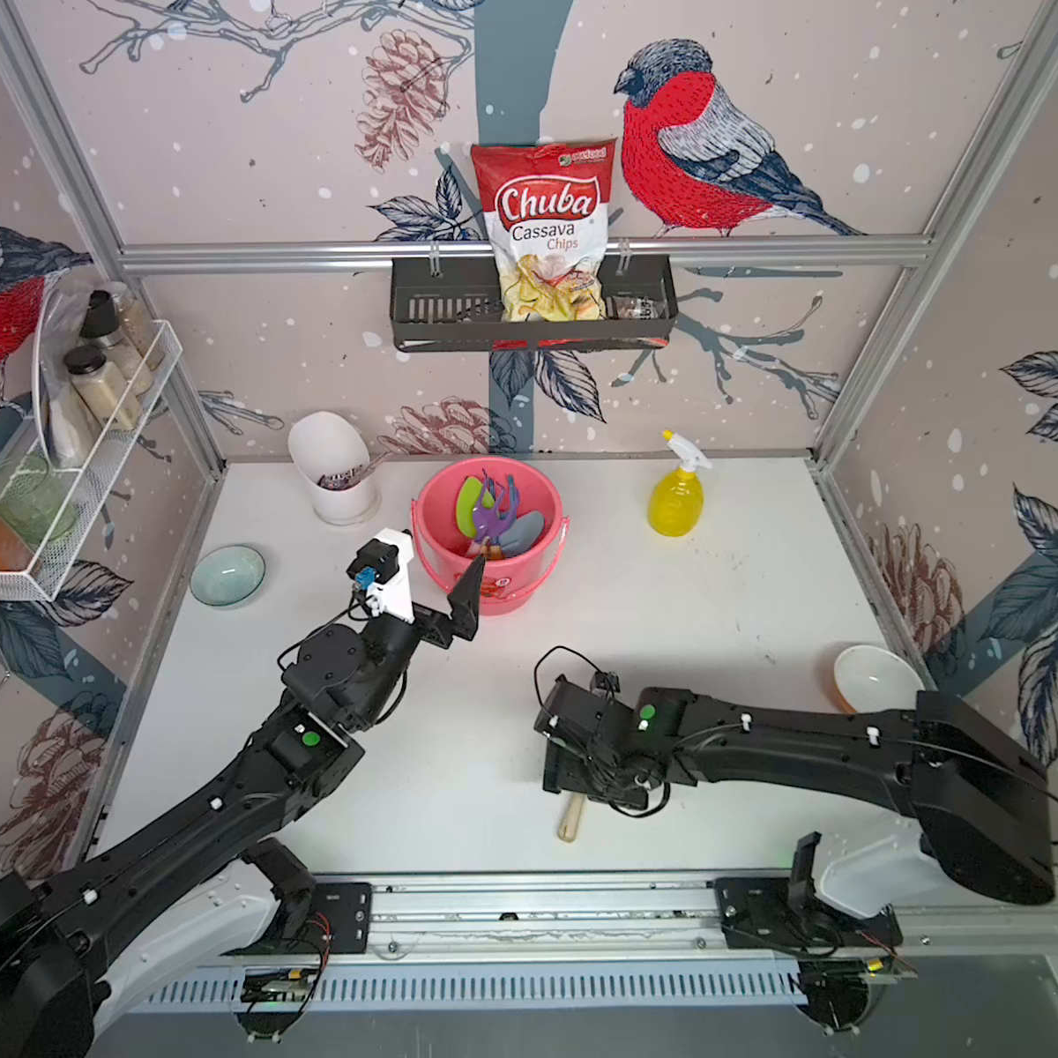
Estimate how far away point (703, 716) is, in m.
0.578
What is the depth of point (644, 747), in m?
0.581
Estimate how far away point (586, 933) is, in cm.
73.9
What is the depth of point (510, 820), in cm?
83.1
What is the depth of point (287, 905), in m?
0.644
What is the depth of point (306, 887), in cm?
66.7
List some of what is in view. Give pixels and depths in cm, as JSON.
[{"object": "green toy shovel yellow handle", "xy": [465, 503], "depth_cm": 99.8}, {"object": "purple toy rake pink handle", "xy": [498, 503], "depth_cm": 97.9}]
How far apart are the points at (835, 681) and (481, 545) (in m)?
0.533
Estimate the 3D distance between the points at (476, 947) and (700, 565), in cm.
65.8
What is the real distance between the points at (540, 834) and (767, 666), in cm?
42.5
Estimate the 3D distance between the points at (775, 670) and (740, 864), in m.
0.296
